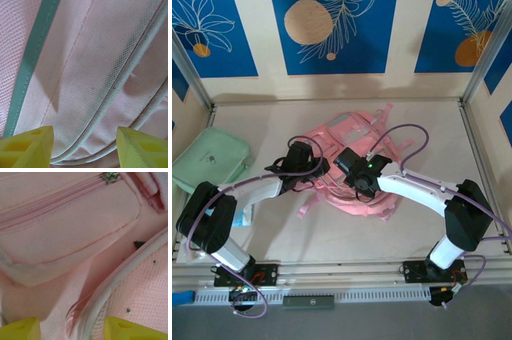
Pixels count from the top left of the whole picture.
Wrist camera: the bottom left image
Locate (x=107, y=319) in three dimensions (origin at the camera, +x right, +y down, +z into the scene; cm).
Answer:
(1.1, 3.1, 8.9)

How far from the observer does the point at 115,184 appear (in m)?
0.134

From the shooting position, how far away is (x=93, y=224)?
11.9 centimetres

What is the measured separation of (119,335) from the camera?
0.072 metres

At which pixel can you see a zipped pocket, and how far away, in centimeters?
[59, 213], 11.2 centimeters

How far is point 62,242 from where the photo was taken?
4.25 inches

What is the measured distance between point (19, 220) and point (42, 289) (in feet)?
0.136

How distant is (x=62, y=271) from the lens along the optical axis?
105mm

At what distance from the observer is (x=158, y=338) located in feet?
0.232

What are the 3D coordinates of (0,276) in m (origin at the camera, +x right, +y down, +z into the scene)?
(-0.045, 0.011, 0.092)

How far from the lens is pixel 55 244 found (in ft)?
0.347

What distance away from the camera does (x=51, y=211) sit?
0.109 metres

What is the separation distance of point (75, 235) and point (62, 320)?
52 millimetres

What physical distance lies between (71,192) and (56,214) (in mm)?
18

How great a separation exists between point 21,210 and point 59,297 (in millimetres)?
55
